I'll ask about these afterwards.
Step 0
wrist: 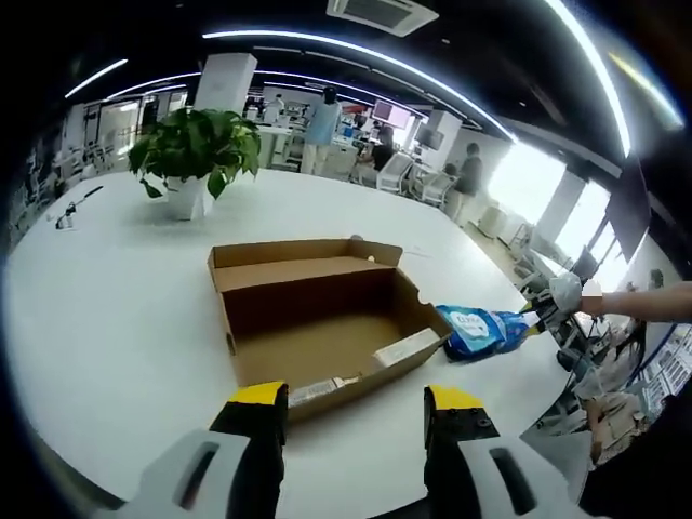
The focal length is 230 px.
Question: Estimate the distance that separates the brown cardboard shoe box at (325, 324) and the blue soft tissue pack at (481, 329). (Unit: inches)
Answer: 12.7 inches.

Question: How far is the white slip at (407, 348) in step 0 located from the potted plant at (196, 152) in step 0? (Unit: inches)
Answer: 20.9 inches.

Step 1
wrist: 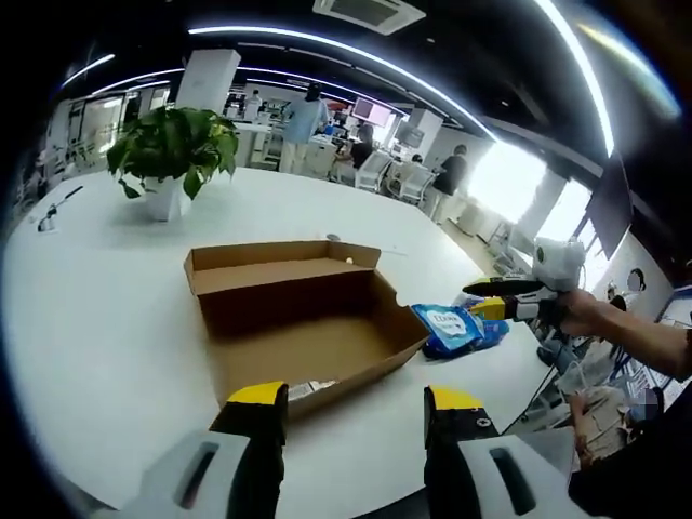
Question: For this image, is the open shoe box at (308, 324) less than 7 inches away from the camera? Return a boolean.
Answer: False

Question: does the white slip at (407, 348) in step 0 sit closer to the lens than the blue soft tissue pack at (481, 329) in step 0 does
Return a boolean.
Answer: True

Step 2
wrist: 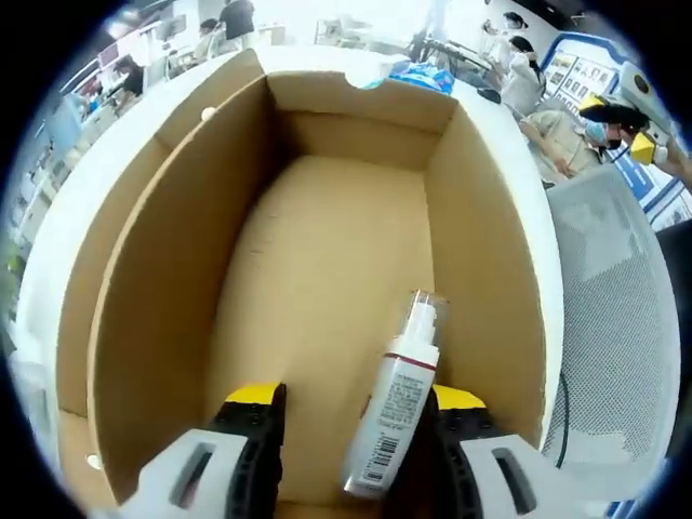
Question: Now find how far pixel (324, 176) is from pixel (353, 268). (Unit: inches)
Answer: 3.7 inches.

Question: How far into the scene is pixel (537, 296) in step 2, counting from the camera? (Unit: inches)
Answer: 2.6 inches.

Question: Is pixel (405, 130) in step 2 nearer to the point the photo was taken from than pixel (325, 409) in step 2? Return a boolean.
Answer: False

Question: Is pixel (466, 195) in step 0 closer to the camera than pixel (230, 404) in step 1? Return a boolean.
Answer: False

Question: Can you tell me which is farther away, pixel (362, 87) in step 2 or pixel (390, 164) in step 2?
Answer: Pixel (390, 164) in step 2.

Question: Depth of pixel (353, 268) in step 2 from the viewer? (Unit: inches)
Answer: 6.1 inches.

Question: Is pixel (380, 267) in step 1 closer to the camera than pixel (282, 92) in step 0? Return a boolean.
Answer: True

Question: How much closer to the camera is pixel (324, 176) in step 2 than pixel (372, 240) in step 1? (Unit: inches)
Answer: 20.4 inches.

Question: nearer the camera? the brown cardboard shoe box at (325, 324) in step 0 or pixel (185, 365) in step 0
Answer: Pixel (185, 365) in step 0.

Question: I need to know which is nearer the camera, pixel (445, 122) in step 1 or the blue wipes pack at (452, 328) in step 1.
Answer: The blue wipes pack at (452, 328) in step 1.

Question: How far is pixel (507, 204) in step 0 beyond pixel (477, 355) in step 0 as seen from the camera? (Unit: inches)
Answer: 129.0 inches.

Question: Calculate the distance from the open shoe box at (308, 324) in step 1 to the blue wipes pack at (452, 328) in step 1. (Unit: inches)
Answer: 11.2 inches.

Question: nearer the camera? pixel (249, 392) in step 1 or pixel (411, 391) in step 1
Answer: Pixel (249, 392) in step 1.

